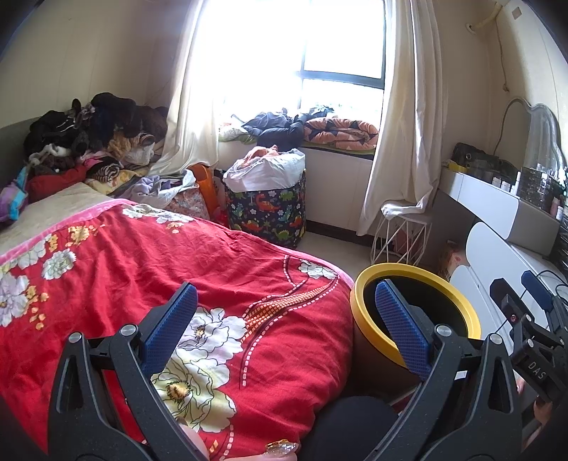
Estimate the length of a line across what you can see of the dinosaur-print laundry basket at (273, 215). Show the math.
True size ~ 50.0 cm
Edge pixels: (227, 209), (305, 209)
Apparent size = 305 - 227 = 78 px
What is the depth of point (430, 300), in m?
0.381
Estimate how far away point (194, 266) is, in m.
0.370
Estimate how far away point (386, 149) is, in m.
1.139
